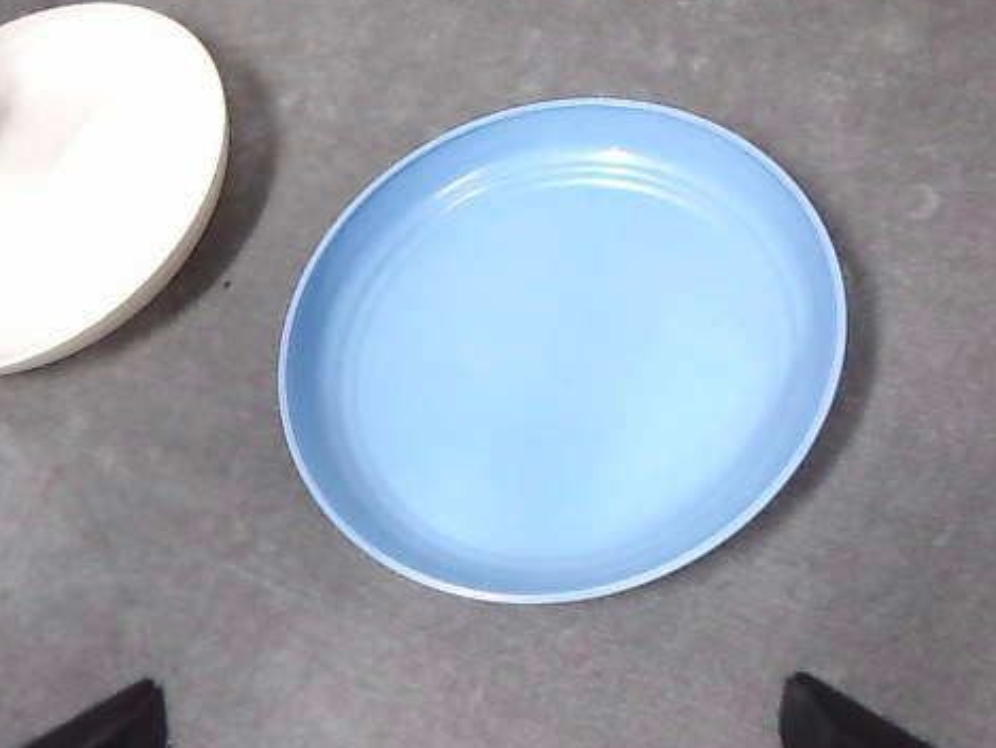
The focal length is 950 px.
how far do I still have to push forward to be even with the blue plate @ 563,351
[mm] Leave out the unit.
243
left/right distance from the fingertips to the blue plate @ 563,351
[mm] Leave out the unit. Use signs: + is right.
33
